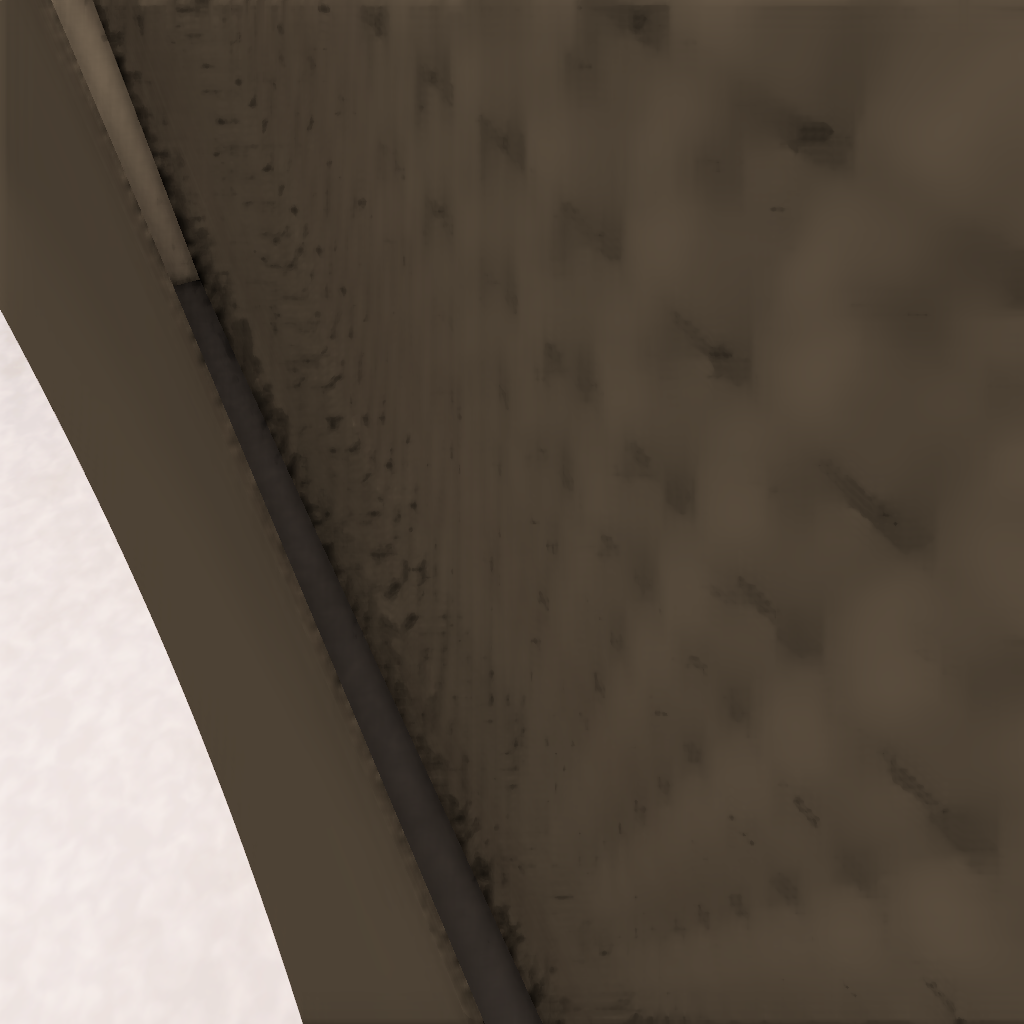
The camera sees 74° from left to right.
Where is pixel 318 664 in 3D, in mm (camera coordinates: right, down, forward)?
(-49, 39, 172)

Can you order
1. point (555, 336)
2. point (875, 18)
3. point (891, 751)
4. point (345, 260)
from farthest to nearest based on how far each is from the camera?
point (345, 260)
point (555, 336)
point (891, 751)
point (875, 18)

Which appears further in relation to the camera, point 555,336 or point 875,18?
point 555,336

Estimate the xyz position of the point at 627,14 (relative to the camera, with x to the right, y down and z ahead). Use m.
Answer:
(0.018, -0.076, 0.104)

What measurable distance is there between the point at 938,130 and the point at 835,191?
0.014 metres

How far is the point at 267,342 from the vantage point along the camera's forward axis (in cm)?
85.6

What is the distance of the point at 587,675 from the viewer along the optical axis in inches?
9.38

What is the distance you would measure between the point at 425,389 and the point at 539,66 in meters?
0.165

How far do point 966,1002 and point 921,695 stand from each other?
6.5cm

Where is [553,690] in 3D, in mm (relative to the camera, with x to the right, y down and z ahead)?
(17, 75, 285)

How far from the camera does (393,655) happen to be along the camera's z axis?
94.9cm

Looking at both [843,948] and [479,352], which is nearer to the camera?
[843,948]

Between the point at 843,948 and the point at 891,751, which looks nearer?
the point at 891,751

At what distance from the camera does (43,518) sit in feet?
5.139

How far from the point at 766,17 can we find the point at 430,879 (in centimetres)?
131.3

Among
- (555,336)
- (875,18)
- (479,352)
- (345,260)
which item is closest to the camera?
(875,18)

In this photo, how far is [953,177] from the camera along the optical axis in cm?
7.2

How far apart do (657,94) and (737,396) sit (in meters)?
0.049

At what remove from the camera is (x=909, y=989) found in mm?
135

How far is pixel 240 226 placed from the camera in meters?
0.647

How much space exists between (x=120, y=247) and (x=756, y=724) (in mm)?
144

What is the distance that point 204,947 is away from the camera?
1.108 m

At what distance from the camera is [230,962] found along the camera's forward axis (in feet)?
3.602
